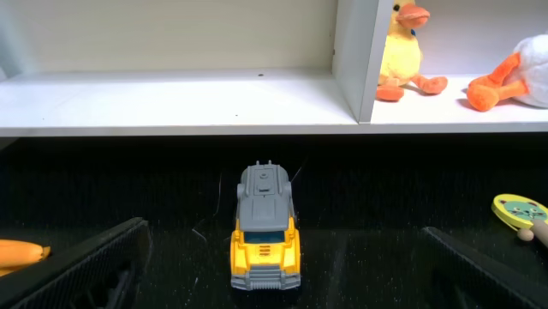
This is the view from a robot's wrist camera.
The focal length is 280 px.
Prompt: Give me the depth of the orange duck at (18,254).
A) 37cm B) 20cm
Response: B

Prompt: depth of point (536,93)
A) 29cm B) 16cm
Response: A

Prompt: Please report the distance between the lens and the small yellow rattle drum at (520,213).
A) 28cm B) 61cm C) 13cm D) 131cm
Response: A

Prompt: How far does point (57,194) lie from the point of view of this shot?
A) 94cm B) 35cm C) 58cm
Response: B

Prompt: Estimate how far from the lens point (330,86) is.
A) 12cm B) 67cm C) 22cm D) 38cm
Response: D

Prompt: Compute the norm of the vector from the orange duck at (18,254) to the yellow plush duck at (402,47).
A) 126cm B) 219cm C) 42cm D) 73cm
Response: C

